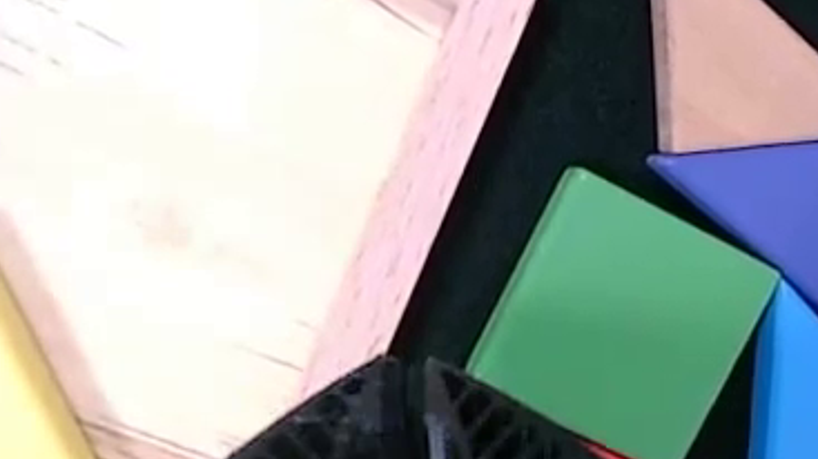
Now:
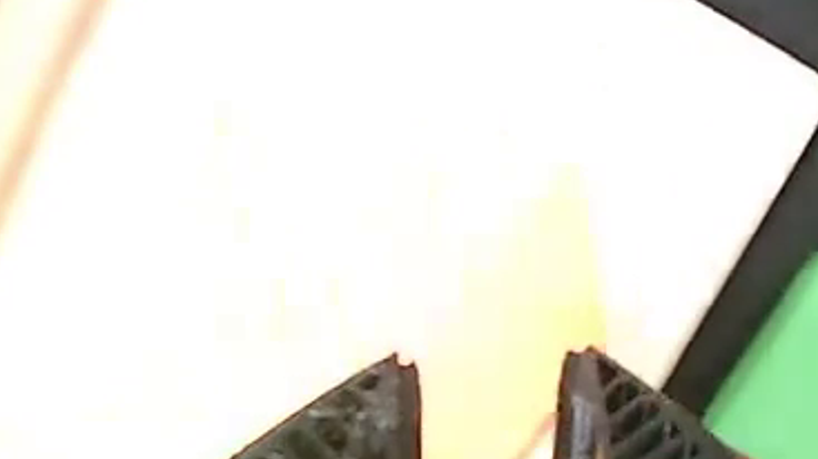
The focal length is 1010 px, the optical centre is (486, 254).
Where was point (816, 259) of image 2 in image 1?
[567, 171]
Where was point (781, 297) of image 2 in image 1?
[536, 220]
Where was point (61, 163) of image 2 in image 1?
out of view
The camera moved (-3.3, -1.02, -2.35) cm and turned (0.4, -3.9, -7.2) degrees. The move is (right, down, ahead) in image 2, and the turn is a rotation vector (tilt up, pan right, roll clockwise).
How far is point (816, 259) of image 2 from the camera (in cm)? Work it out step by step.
Same point in image 1: (567, 171)
Lens distortion: small
Without the rotation = (567, 171) rotated by (-0.4, 3.9, 7.2) degrees = (646, 193)
Disparity in x = 646 - 816 = -170 px
Pixels from centre = 646 - 486 = 160 px
Depth = (focal length * move right - pixels from centre * move ahead) / disparity = (1010 * (-3.3) - 160 * (-2.35)) / (-170) = (-3333 - (-376)) / (-170) = -2957 / (-170) = 17.4 cm
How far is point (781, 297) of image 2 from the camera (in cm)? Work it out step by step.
Same point in image 1: (536, 220)
Lens distortion: small
Without the rotation = (536, 220) rotated by (-0.4, 3.9, 7.2) degrees = (609, 238)
Disparity in x = 609 - 781 = -172 px
Pixels from centre = 609 - 486 = 123 px
Depth = (focal length * move right - pixels from centre * move ahead) / disparity = (1010 * (-3.3) - 123 * (-2.35)) / (-172) = (-3333 - (-289.05)) / (-172) = -3043.95 / (-172) = 17.7 cm
